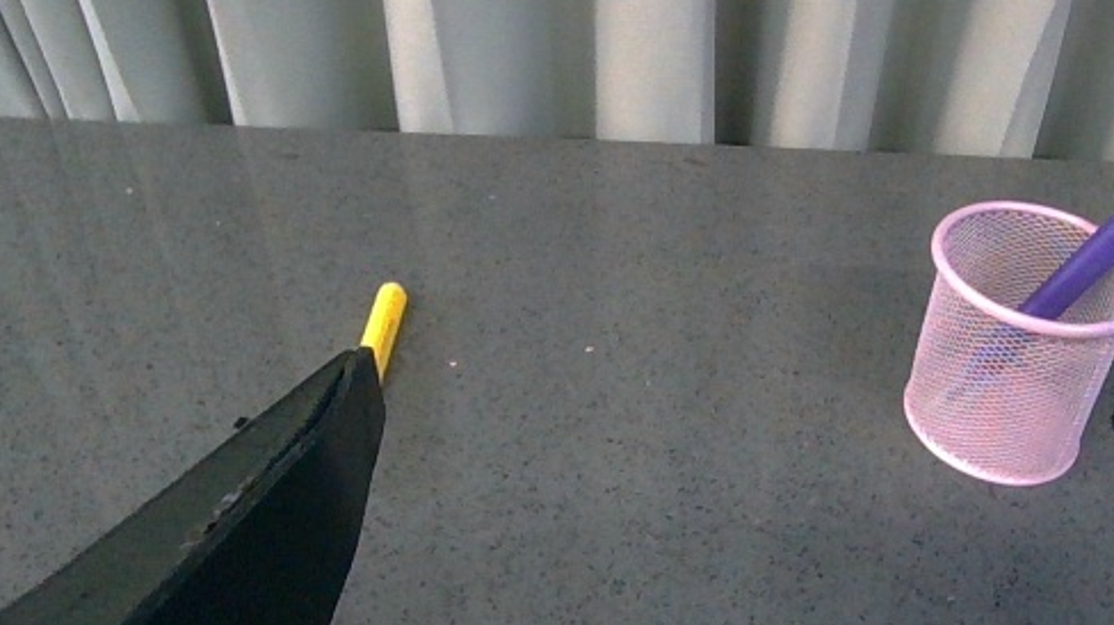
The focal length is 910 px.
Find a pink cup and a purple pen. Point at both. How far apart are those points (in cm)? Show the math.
Pink cup: pixel (1003, 388), depth ≈ 38.1 cm
Purple pen: pixel (1108, 245), depth ≈ 38.6 cm
Offset across the image ≈ 7.6 cm
Depth offset = 38.6 - 38.1 = 0.5 cm
Distance = √(offset across the image² + depth offset²) = √(7.6² + 0.5²) = 7.6 cm
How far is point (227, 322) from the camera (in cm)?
48.6
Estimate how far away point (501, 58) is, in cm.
65.1
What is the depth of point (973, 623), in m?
0.346
